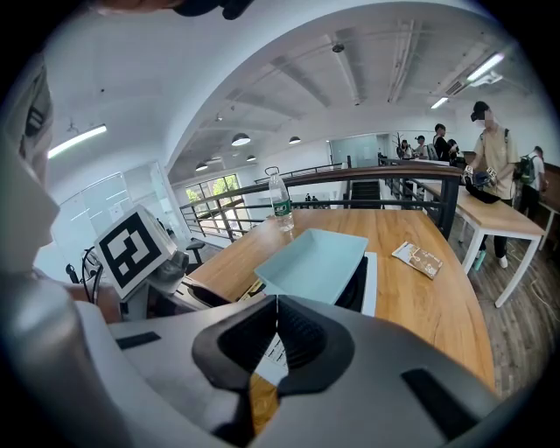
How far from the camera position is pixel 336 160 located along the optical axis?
5.338 metres

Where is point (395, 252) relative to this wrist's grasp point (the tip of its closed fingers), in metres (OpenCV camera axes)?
(0.388, 0.029, 0.241)

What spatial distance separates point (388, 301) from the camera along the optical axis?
233 millimetres

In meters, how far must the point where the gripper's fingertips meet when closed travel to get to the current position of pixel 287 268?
0.184

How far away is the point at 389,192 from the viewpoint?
9.198 ft

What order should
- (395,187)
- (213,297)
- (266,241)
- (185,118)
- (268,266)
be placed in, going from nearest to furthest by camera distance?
(213,297), (268,266), (266,241), (185,118), (395,187)

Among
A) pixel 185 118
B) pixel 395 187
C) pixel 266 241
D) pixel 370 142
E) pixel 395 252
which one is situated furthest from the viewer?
pixel 370 142

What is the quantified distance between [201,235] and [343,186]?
4.819 meters

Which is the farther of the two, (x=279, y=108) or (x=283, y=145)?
(x=283, y=145)

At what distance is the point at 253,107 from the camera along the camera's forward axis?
314.1cm

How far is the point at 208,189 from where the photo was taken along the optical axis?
17.031ft

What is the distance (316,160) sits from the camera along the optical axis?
558.9cm

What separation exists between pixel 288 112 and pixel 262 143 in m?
2.289

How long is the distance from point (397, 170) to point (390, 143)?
5777 millimetres

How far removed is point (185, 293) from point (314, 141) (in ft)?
21.592

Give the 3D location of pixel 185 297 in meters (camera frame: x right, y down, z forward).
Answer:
(-0.101, 0.074, 0.112)

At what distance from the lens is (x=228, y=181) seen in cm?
578.9

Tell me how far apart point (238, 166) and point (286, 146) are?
2.473 meters

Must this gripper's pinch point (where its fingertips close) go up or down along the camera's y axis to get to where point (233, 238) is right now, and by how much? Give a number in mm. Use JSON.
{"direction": "down", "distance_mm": 126}

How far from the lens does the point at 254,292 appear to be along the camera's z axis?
0.271 metres

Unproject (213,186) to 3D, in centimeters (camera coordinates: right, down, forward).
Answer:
(-296.1, -180.7, 531.5)

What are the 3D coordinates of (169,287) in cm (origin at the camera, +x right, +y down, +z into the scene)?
(-10.9, 5.9, 10.1)

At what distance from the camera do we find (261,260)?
51.9 cm

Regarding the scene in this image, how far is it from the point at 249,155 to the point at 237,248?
6.762 meters

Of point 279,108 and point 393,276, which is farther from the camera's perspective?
point 279,108

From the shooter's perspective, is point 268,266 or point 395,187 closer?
point 268,266

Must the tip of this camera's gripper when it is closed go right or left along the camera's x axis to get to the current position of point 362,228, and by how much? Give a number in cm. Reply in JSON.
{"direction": "right", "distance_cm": 37.9}
